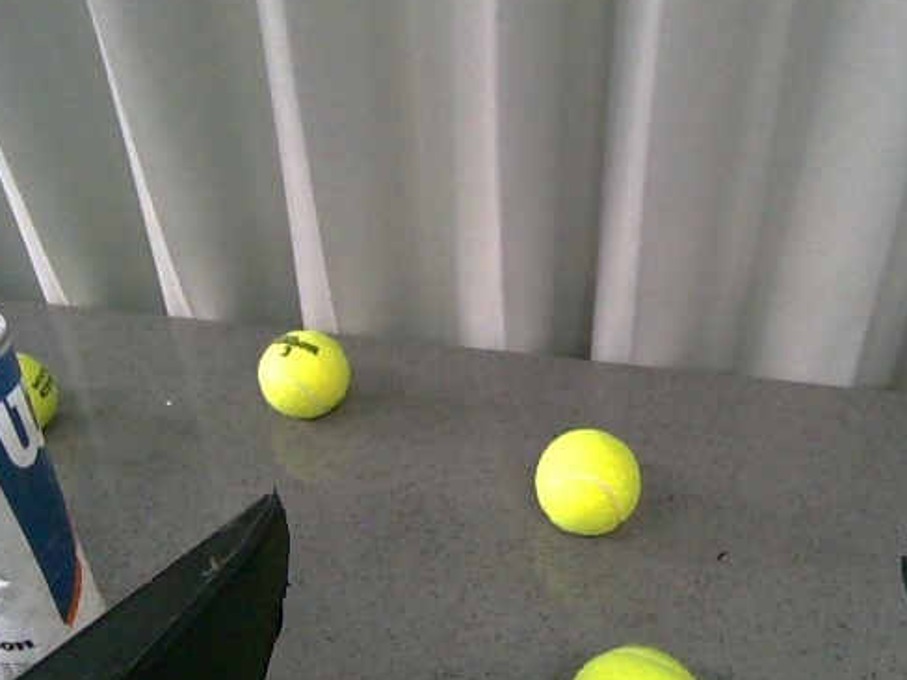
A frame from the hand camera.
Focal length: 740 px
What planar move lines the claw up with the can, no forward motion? 0.201 m left / 0.138 m down
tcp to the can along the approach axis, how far 0.120 m
